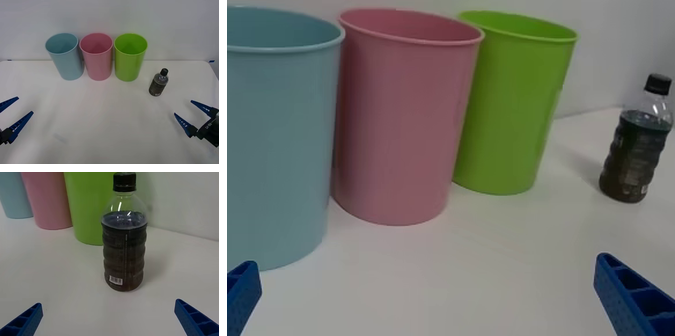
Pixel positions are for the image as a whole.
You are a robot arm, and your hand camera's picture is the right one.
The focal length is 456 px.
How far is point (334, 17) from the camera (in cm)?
54.6
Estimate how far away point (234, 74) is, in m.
0.342
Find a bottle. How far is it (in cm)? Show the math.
Pixel: (635, 140)
Opposite edges: (616, 200), (663, 76)
Apparent span = √((663 − 616)² + (200 − 76)²) = 133 px
Real span ≈ 18.4 cm
Distance = focal length × real span / apparent span = 456 × 18.4 / 133 = 63.1 cm
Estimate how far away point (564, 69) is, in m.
0.575
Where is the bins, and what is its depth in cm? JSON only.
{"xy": [401, 113], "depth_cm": 45.8}
